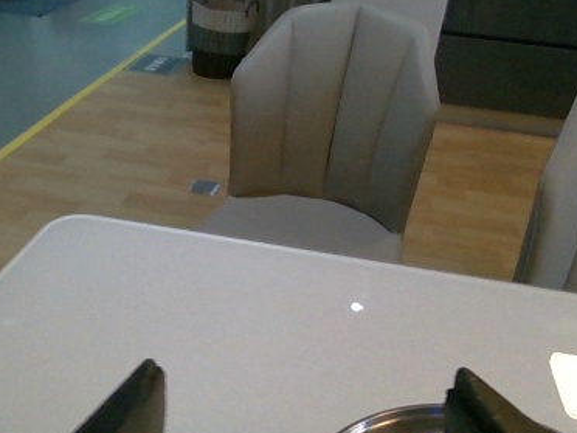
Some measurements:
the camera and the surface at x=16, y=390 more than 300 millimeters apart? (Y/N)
Y
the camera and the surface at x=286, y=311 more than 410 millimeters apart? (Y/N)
Y
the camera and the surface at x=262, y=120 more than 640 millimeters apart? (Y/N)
Y
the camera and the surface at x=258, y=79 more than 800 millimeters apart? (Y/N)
Y
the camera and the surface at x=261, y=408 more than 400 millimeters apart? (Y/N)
Y
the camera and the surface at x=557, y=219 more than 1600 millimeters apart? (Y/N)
N
